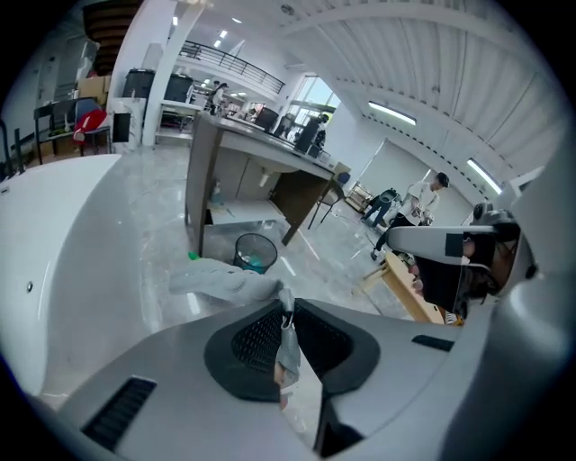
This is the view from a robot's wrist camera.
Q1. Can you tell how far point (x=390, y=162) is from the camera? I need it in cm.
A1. 331.2cm

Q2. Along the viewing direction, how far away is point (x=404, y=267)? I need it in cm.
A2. 107.8cm

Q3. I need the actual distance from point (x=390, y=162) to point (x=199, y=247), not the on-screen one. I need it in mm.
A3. 5034mm

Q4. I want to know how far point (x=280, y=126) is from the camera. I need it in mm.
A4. 3021mm

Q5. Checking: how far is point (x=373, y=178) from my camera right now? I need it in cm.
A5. 375.8cm

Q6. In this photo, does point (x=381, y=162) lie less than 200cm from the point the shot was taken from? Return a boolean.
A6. false

